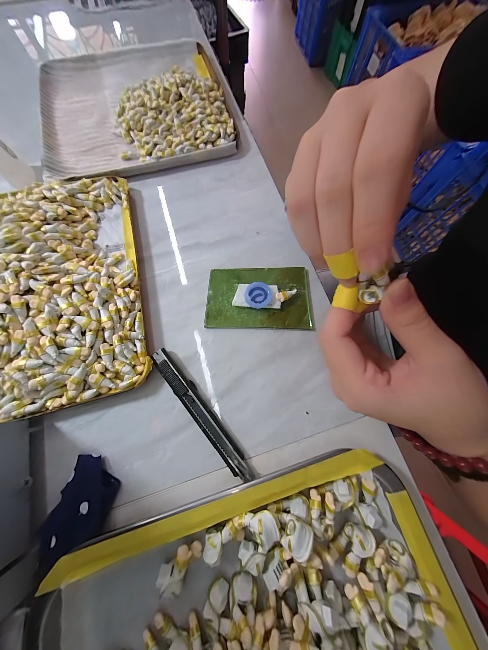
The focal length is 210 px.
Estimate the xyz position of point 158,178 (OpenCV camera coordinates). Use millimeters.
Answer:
(-107, -184, 258)

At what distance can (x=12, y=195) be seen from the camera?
22.6cm

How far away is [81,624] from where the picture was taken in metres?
0.137

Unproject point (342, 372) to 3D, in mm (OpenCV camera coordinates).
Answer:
(58, 28, 121)

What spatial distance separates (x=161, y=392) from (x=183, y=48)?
19.85 inches

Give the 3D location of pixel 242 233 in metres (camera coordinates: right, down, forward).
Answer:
(-0.002, -0.106, 0.236)

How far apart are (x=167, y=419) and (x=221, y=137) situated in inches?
13.07

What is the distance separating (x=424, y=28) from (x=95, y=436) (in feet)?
6.797

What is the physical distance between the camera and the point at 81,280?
18.6 centimetres

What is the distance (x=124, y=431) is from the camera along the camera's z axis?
17.8 centimetres

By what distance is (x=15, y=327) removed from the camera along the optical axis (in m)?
0.165

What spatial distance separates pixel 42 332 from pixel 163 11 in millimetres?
604

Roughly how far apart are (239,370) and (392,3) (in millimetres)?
1898

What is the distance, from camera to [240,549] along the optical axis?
145mm

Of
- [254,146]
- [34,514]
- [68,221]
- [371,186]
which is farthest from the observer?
[254,146]

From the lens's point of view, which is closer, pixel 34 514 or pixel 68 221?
pixel 34 514

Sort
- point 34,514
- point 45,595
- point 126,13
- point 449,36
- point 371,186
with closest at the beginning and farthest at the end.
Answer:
point 371,186, point 45,595, point 34,514, point 126,13, point 449,36

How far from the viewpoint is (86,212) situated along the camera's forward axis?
9.07 inches

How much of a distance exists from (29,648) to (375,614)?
0.701 feet

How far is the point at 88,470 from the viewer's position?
0.545 ft

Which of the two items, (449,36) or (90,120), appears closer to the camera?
(90,120)

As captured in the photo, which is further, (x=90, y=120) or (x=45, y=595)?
(x=90, y=120)

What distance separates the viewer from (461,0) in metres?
0.998
